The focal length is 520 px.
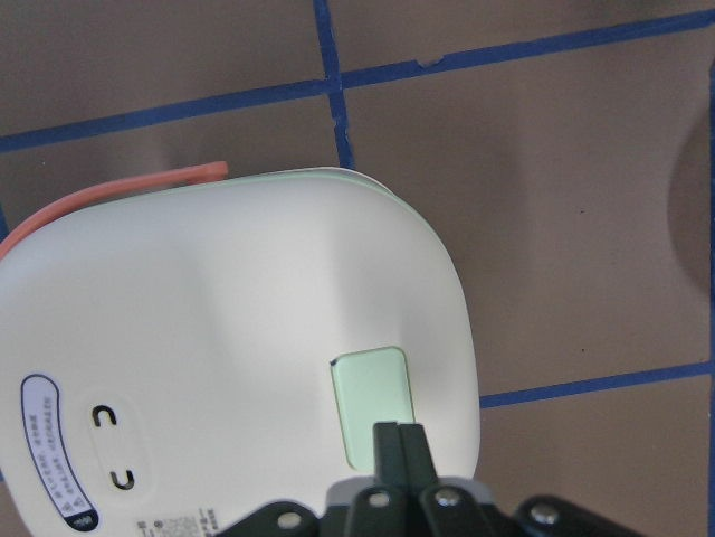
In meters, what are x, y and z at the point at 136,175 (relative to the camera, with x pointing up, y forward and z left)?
(0.060, 0.344, 0.151)

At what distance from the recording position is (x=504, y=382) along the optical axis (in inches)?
15.00

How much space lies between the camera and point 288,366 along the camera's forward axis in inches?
6.97

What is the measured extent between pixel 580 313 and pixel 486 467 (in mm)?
138

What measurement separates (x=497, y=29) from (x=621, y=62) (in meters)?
0.083

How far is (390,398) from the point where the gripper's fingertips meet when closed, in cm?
2.4

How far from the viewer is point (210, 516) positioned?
0.188m

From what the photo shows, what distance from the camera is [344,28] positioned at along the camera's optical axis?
325 millimetres

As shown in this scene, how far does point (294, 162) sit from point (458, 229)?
12.0cm

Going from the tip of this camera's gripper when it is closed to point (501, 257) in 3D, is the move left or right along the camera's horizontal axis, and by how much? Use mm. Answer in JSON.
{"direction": "right", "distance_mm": 84}

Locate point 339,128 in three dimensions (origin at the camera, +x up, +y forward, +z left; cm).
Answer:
(9.0, 33.8, 1.7)

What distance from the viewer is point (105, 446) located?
182 mm

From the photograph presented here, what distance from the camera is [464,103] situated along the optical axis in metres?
0.335

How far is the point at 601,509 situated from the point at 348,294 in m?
0.353

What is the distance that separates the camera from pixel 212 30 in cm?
32.4

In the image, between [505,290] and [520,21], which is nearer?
[520,21]

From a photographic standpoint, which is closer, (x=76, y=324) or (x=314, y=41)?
(x=76, y=324)

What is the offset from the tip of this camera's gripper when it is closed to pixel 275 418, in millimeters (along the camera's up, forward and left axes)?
(6, 21, 42)

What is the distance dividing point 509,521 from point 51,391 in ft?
0.504

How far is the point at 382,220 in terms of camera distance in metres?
0.180

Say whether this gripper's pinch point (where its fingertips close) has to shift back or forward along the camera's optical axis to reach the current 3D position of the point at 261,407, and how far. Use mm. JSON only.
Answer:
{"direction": "forward", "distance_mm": 20}

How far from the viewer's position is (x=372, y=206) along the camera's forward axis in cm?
18.2

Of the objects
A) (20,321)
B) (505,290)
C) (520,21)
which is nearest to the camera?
(20,321)

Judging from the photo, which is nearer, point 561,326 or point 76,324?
point 76,324

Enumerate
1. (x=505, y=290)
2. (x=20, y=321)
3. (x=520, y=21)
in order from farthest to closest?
(x=505, y=290), (x=520, y=21), (x=20, y=321)

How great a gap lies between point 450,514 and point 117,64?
1.096 ft

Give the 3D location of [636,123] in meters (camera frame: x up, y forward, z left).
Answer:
(0.093, 0.338, -0.179)
